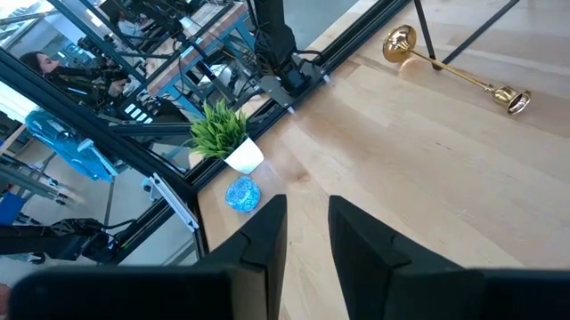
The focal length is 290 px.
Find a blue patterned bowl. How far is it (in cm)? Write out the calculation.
Pixel: (244, 192)
Edges: (231, 207), (255, 183)
Apparent size = sqrt((255 - 231)^2 + (207 - 183)^2) = 34 px
True size: about 5.9 cm
Depth = focal length * true size / apparent size = 290 * 5.9 / 34 = 50.3 cm
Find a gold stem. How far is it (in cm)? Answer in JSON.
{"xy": [436, 62], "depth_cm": 46.6}
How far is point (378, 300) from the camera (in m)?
0.07
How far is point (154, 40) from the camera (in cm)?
205.8
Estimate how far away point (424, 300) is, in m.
0.05
